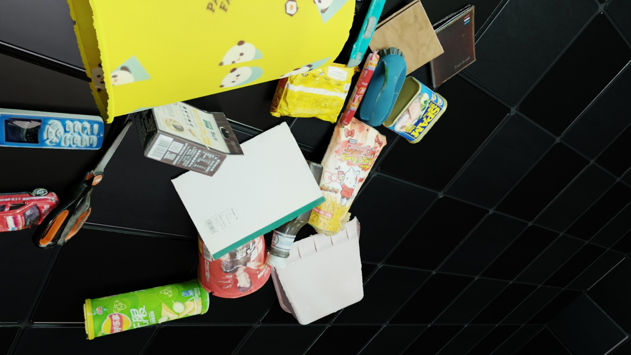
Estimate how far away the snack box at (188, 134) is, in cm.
62.3
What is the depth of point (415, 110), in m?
0.794
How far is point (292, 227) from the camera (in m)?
0.776
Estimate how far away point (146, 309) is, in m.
0.820
